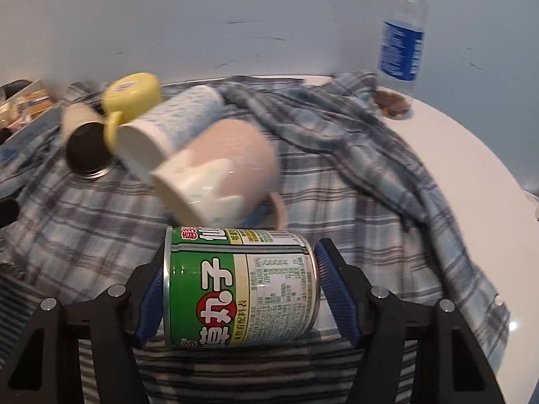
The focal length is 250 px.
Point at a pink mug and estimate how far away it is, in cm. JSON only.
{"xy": [216, 181], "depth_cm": 18.2}
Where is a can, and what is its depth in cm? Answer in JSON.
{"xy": [234, 285], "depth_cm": 9.4}
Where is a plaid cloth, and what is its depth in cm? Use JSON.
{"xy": [353, 186], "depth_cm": 25.4}
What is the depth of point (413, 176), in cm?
21.1
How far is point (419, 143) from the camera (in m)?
0.295
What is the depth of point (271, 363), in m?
0.121
